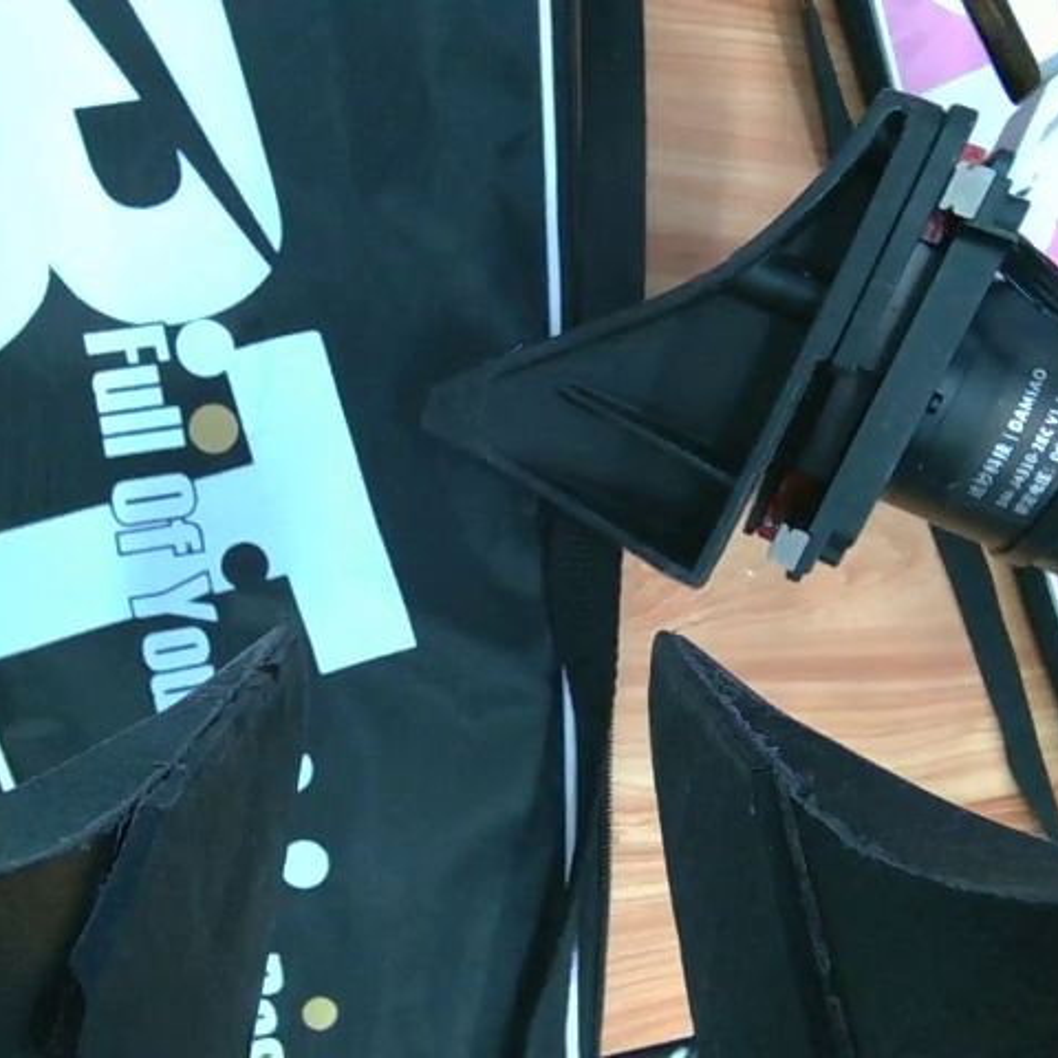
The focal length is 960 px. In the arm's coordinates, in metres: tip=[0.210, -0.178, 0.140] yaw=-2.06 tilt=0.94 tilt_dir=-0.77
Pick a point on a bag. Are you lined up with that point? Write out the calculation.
Bag: pixel (175, 221)
Going straight down, the gripper lands at: (314, 598)
Error right in the image ≈ -0.040 m
Error up in the image ≈ 0.101 m
Image right, in the arm's axes = (cos(yaw), sin(yaw)) = (cos(-2.06), sin(-2.06)) = (-0.470, -0.883)
Image up, in the arm's axes = (-sin(yaw), cos(yaw)) = (0.883, -0.470)
Move = error right × image right + error up × image up = -0.040 × (-0.470, -0.883) + 0.101 × (0.883, -0.470) = (0.108, -0.012) m
Goal = tip + move = (0.210, -0.178) + (0.108, -0.012) = (0.318, -0.190) m
Length of the move = √(0.108² + (-0.012)²) = 0.109 m
Lined up (within 0.02 m)? 0.109 ≥ 0.02, so no
